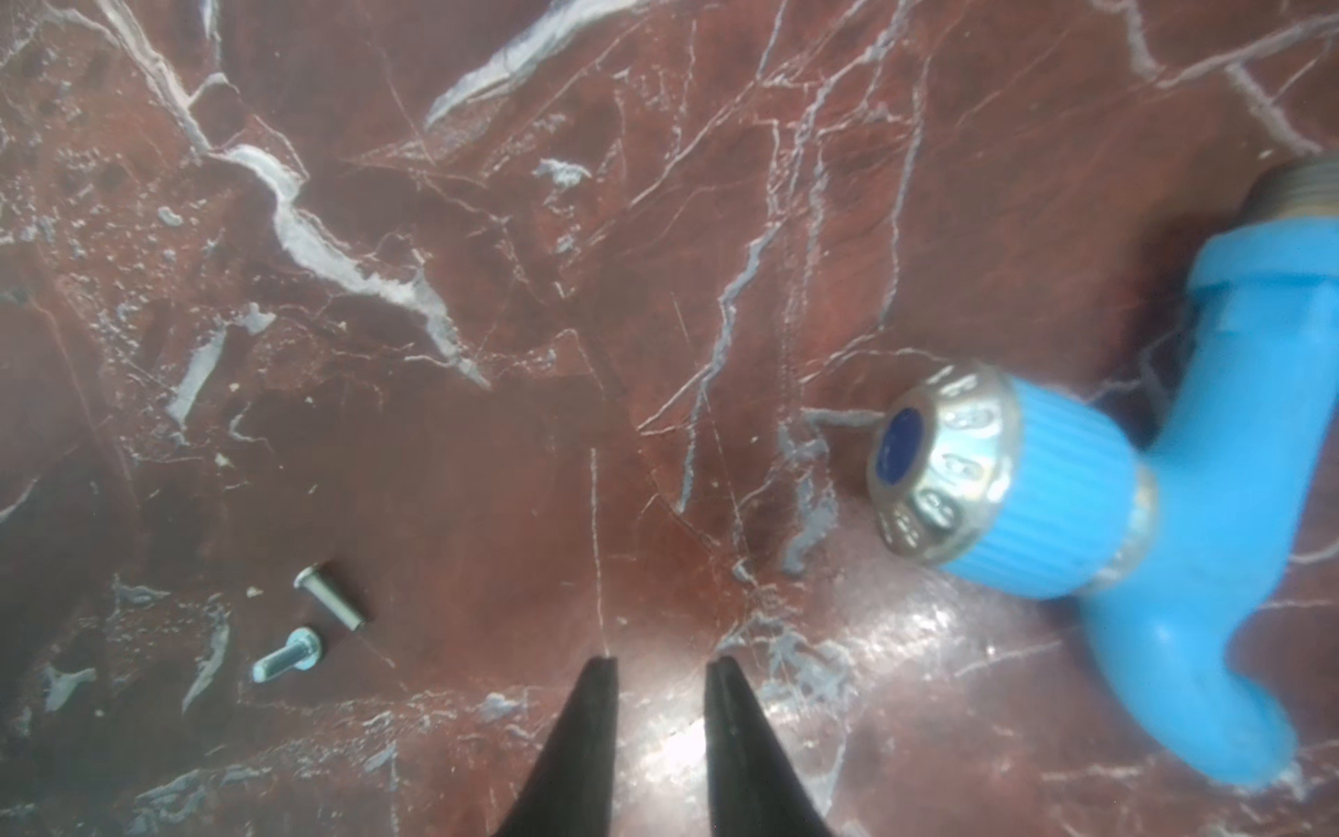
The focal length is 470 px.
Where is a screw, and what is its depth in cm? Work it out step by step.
Position in the image: (309, 579)
Edge pixels: (300, 572), (357, 629)
Span in the image = sqrt((357 - 300)**2 + (629 - 572)**2) = 81 px
Real span ~ 2.3 cm
Depth = focal length * real span / span in the image = 470 * 2.3 / 81 = 13.3 cm
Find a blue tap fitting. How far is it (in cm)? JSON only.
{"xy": [1015, 492], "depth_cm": 7.6}
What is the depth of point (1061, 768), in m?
0.110
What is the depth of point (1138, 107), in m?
0.107
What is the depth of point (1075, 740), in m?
0.109
